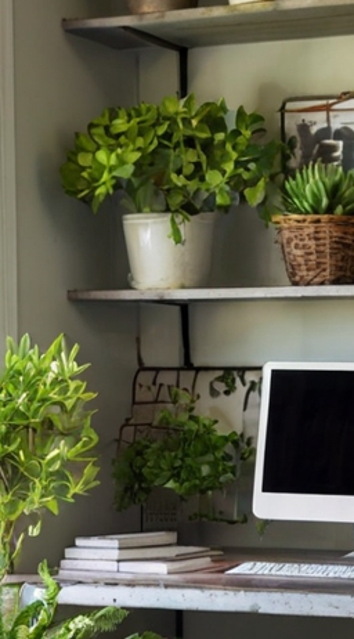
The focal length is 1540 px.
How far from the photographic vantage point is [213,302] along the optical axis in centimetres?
391

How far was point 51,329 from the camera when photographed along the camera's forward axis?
368 centimetres

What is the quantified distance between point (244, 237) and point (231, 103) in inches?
13.2

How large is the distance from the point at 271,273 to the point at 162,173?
39 cm

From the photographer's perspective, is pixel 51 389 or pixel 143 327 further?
pixel 143 327

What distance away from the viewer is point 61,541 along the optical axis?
3640mm

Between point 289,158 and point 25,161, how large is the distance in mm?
650

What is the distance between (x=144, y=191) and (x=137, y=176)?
4 cm

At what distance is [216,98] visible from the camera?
393 centimetres

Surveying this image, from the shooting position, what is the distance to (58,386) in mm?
3149

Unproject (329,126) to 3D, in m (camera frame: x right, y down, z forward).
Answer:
(0.37, -0.46, 3.76)

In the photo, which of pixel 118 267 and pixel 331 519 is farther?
pixel 118 267

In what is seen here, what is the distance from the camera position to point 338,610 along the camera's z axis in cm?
295

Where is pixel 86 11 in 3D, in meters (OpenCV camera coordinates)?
(-0.22, -0.75, 3.88)

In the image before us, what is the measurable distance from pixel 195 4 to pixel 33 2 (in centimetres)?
38

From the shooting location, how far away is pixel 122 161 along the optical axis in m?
3.62

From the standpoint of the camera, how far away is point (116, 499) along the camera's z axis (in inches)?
148

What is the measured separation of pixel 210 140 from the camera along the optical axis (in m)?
3.65

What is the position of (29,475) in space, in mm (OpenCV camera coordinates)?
(-295, 311, 3093)

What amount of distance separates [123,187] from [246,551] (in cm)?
92
